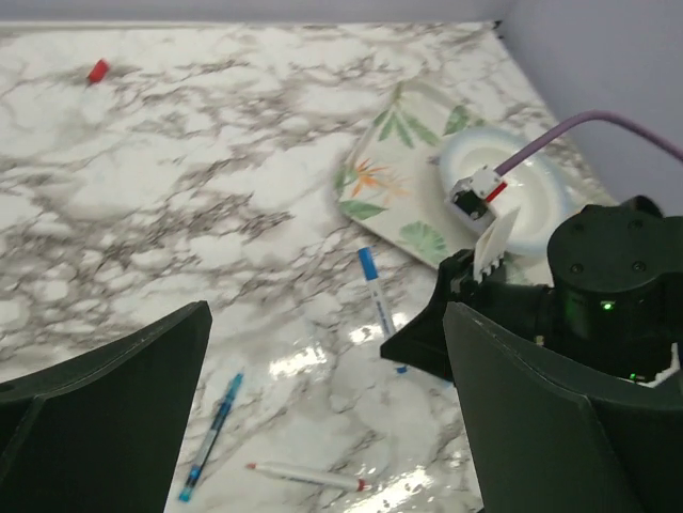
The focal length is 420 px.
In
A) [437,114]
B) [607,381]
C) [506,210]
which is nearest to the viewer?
[607,381]

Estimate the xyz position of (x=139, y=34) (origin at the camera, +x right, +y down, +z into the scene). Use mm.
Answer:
(-276, -305, 557)

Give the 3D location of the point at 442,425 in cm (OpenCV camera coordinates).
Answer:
(10.7, 18.0, 45.6)

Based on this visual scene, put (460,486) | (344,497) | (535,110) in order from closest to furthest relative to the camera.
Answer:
(344,497)
(460,486)
(535,110)

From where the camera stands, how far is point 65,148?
45.9 centimetres

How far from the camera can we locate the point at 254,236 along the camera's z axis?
19.01 inches

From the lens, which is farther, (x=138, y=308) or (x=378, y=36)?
(x=378, y=36)

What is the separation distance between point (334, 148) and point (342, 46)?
21.3cm

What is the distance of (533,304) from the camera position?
0.294 meters

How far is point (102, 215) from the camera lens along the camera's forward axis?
0.440 meters

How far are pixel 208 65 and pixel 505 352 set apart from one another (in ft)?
1.960

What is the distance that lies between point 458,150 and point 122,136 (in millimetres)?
431

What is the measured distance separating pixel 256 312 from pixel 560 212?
444 millimetres

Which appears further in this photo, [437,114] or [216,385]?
[437,114]

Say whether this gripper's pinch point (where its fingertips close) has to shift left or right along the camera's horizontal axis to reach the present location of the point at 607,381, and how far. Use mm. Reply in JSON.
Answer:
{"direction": "right", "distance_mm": 58}

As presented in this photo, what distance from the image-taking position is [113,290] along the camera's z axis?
0.411m

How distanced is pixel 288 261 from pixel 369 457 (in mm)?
226

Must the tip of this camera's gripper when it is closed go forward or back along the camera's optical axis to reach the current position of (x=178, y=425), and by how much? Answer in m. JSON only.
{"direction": "back", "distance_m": 0.026}

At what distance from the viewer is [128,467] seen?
95 millimetres

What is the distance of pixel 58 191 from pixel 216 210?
161mm

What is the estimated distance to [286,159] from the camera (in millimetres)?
542

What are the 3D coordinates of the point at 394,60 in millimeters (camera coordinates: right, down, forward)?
(83, -336, 695)

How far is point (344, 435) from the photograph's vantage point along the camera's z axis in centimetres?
42.0

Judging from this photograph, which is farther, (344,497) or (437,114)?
(437,114)

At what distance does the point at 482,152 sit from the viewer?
60.9 cm

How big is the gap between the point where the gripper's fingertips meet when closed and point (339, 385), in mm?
312

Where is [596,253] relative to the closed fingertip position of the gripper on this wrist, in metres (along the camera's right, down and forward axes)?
(0.139, -0.023, 0.070)
